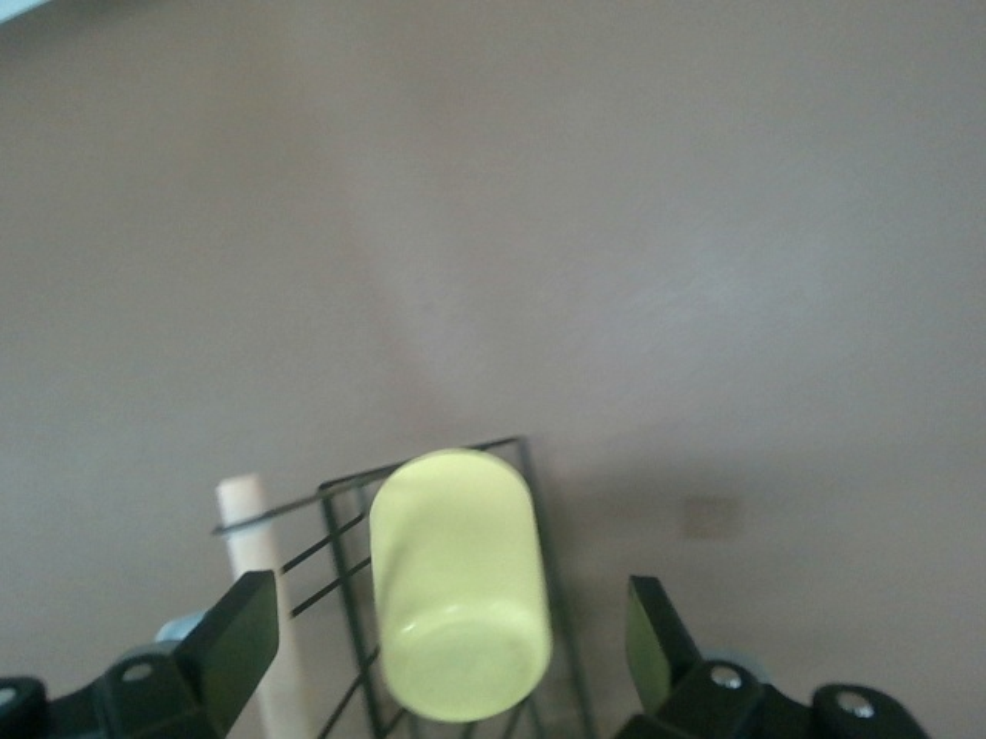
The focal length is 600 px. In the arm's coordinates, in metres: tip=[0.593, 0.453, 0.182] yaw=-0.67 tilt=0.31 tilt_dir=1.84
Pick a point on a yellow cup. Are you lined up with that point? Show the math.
Yellow cup: pixel (459, 582)
Where the gripper would land: (471, 575)
Offset right in the picture ~ -0.003 m
Offset up in the picture ~ -0.002 m
Picture right, in the arm's axes = (cos(yaw), sin(yaw)) = (cos(-0.67), sin(-0.67)) = (0.784, -0.621)
Picture up, in the arm's axes = (-sin(yaw), cos(yaw)) = (0.621, 0.784)
Move = offset right * picture right + offset up * picture up = -0.003 * (0.784, -0.621) + (-0.002) * (0.621, 0.784) = (-0.004, 0.000) m
Target = tip + move = (0.593, 0.453) + (-0.004, 0.000) = (0.589, 0.453) m
Distance to move = sqrt((-0.004)**2 + 0.000**2) = 0.004 m
Lined up (within 0.02 m)? 0.004 < 0.02, so yes
